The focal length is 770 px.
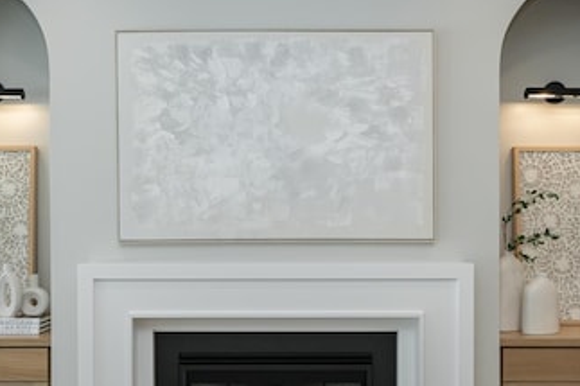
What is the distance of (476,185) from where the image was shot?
3.38m

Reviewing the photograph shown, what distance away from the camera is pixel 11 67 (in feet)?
12.5

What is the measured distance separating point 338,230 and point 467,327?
68cm

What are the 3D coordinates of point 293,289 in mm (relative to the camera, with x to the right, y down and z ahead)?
(14, 415, 3263)

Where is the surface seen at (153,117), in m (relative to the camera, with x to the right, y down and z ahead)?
(-0.59, -0.32, 3.31)

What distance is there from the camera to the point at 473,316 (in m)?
3.26

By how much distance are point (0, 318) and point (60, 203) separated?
0.60m

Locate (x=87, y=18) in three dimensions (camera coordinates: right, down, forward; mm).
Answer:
(-880, -752, 3340)

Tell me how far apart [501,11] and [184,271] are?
5.84 ft

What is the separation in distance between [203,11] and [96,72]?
54cm

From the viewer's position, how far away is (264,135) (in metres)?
3.32

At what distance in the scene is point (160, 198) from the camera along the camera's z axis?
130 inches

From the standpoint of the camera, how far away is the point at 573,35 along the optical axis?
154 inches

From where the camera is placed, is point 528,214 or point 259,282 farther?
point 528,214

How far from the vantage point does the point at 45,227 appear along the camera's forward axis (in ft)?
12.4

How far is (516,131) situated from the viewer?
3902 millimetres

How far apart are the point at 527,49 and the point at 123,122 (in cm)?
203

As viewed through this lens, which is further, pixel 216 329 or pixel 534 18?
pixel 534 18

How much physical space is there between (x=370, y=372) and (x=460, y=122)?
116 cm

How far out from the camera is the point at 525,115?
3.91 metres

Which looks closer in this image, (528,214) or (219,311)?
(219,311)
